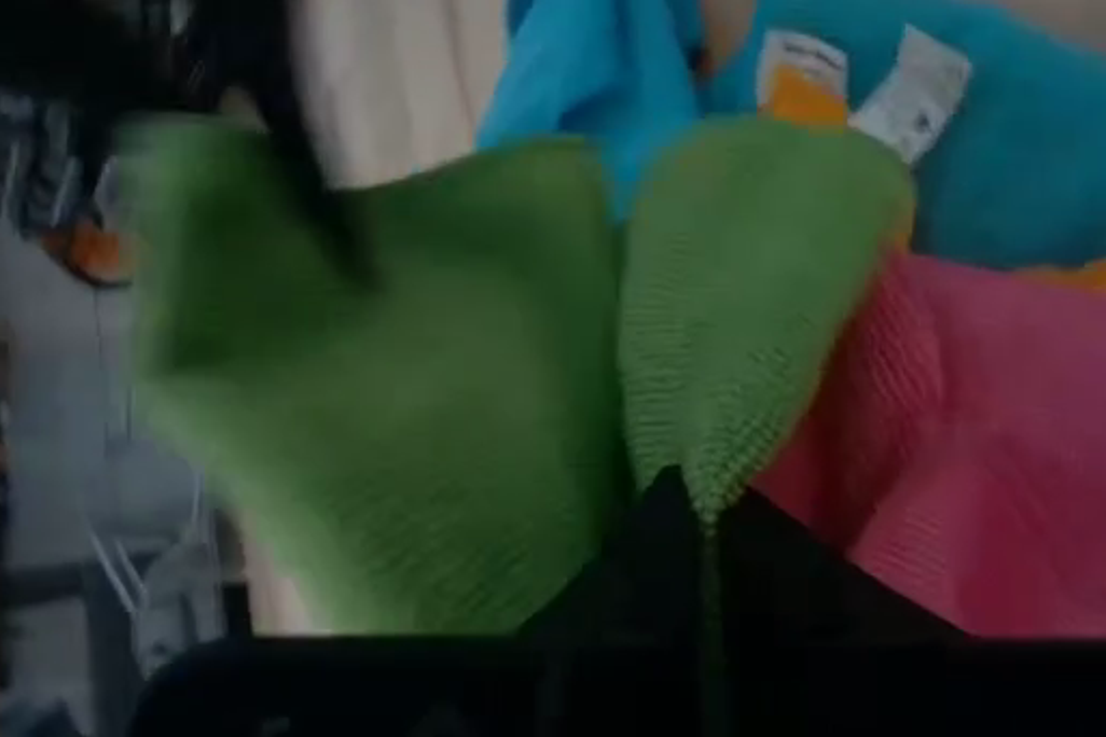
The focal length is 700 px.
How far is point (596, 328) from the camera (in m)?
0.139
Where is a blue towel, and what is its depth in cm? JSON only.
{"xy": [1089, 164], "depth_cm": 16.2}
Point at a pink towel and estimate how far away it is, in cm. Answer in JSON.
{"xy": [1055, 453], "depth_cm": 13.6}
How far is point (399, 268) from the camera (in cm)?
13.7
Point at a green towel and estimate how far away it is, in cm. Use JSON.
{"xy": [393, 414], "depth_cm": 12.4}
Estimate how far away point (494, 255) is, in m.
0.143
